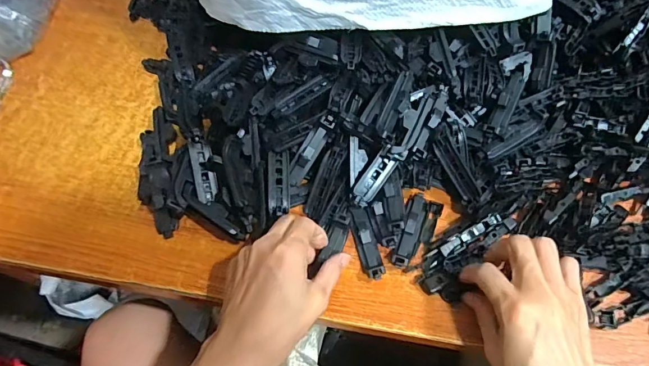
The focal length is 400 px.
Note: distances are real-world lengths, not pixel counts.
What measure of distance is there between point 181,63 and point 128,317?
0.264m

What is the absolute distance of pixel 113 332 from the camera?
0.413 metres

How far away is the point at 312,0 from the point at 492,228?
243 millimetres

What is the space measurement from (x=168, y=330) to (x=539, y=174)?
392 mm

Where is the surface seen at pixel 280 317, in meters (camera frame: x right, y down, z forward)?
(-0.027, 0.088, 0.270)

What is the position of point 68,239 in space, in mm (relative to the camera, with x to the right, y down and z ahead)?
(-223, 50, 388)

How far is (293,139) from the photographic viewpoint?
37.7 cm

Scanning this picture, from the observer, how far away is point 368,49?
1.205 feet

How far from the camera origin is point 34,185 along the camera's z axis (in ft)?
1.372

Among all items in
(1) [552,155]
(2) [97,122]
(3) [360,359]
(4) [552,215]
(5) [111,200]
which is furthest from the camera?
(3) [360,359]

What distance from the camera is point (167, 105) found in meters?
0.438

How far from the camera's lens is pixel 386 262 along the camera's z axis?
34.2 centimetres

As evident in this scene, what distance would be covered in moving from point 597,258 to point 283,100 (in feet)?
1.000

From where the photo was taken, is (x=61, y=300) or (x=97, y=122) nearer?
(x=97, y=122)

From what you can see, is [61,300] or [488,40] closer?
[488,40]

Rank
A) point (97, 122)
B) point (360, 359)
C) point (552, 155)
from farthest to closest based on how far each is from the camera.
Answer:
point (360, 359) > point (97, 122) > point (552, 155)

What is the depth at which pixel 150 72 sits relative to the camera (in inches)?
18.94

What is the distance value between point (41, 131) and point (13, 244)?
12.5 cm

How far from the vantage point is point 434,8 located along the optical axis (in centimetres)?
32.1

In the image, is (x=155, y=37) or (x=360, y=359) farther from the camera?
(x=360, y=359)

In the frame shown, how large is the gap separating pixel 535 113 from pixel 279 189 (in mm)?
242

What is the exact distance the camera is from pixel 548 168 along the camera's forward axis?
0.346m

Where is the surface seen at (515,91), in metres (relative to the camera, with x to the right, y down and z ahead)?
(0.174, -0.083, 0.342)
